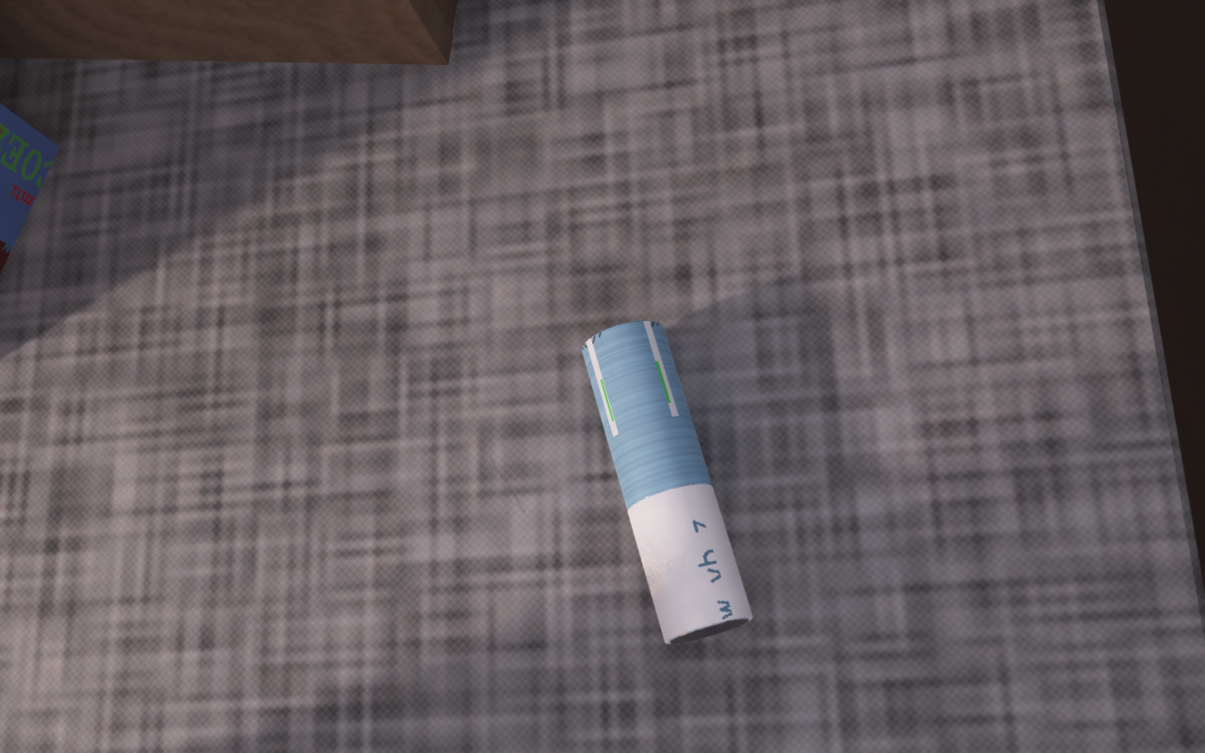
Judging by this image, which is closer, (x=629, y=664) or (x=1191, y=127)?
(x=629, y=664)

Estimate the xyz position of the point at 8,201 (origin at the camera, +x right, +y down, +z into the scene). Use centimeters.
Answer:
(-14.8, -4.4, 31.4)

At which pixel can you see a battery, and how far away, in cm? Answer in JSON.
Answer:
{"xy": [665, 483], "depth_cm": 25.2}

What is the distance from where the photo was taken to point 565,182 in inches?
11.64

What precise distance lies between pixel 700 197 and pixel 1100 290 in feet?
0.29

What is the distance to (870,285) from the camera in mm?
274

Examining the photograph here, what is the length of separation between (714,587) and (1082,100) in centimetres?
13.5

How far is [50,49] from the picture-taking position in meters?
0.33

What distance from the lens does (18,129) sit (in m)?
0.31

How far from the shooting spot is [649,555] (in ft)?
0.83

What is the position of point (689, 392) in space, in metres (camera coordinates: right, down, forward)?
(0.019, 0.004, 0.276)

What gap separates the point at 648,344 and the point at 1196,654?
0.12m

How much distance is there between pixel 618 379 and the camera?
0.855ft

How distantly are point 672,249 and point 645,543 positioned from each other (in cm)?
7.1

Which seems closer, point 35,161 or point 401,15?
point 401,15

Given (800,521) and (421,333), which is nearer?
(800,521)

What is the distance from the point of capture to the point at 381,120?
0.31m

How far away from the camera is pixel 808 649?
0.26 meters
